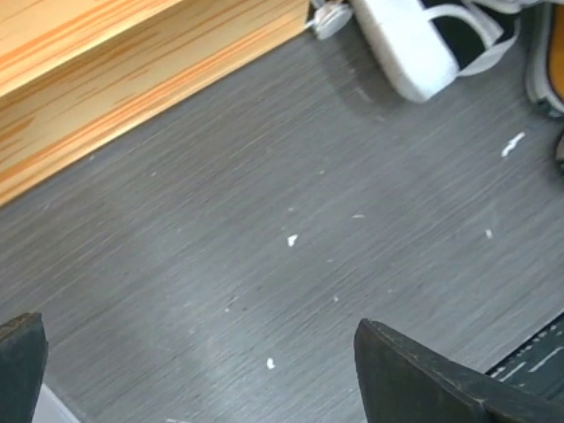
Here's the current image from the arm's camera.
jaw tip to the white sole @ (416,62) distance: 36 centimetres
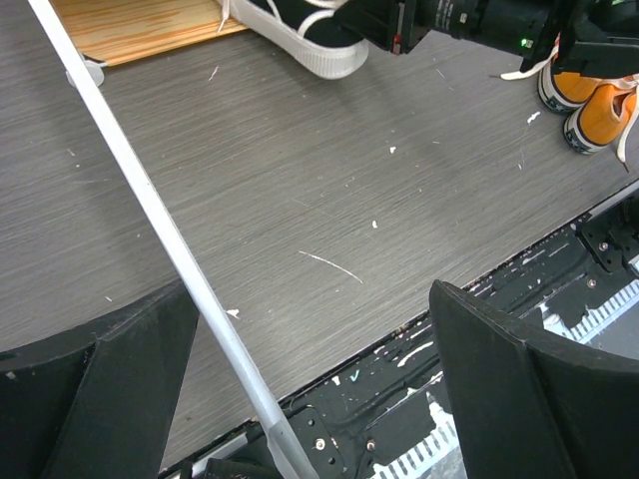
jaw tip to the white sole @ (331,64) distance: 36 centimetres
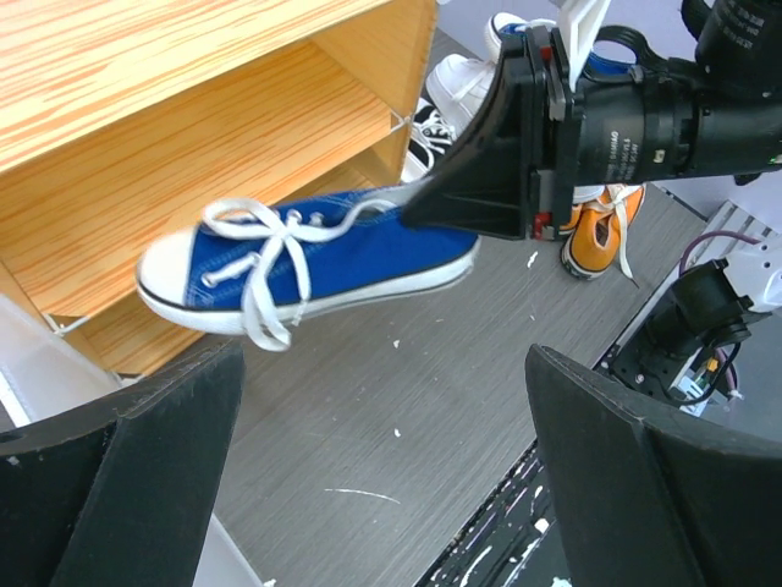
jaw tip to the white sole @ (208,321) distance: 21 centimetres
